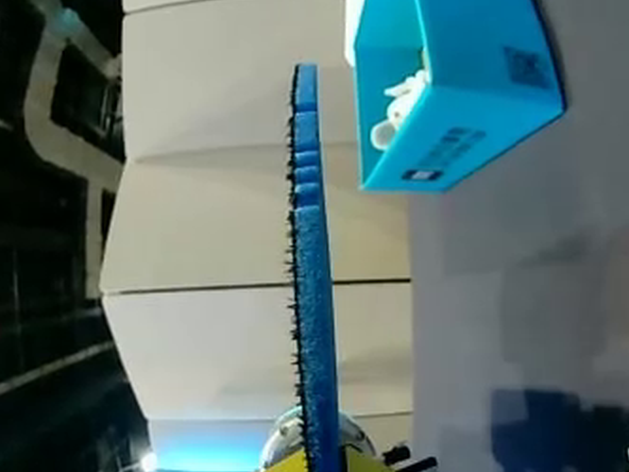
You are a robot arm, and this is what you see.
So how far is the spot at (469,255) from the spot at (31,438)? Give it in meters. That's roughly 6.77 meters.
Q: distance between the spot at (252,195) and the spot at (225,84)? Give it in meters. Roughly 0.59 meters.
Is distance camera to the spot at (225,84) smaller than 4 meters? Yes.
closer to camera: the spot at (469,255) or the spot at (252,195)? The spot at (469,255), by the look of it.
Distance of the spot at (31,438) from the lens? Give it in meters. Estimated at 4.43 meters.
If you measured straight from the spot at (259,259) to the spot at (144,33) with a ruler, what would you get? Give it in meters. About 1.31 meters apart.
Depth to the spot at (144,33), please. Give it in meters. 1.70 meters from the camera.
